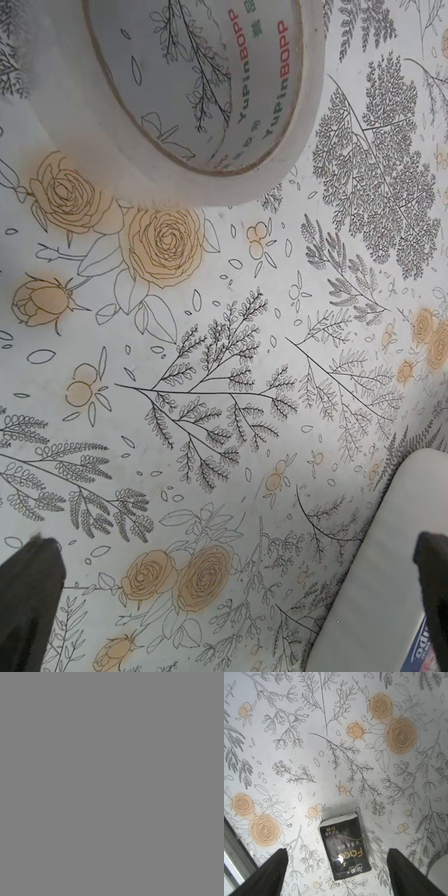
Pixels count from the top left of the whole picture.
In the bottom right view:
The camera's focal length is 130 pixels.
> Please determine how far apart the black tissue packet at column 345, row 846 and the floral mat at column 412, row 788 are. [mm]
105
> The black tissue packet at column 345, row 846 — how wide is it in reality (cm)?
4
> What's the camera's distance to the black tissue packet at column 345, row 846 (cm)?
14
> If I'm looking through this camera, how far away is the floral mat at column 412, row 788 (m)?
0.16
